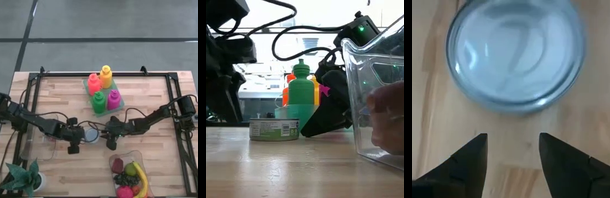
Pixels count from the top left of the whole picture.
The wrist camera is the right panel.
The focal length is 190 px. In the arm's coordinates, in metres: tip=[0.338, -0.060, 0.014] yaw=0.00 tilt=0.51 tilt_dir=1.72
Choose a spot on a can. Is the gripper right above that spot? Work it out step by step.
Can: pixel (514, 55)
Spot straight below the gripper: (514, 139)
Error right in the image ≈ 0.001 m
Error up in the image ≈ 0.053 m
Image right, in the arm's axes = (cos(yaw), sin(yaw)) = (cos(0.00), sin(0.00)) = (1.000, 0.000)
Image up, in the arm's axes = (-sin(yaw), cos(yaw)) = (0.000, 1.000)
Move = error right × image right + error up × image up = 0.001 × (1.000, 0.000) + 0.053 × (0.000, 1.000) = (0.001, 0.053) m
Goal = tip + move = (0.338, -0.060) + (0.001, 0.053) = (0.339, -0.007) m
Distance to move = √(0.001² + 0.053²) = 0.053 m
Lined up (within 0.02 m)? 0.053 ≥ 0.02, so no
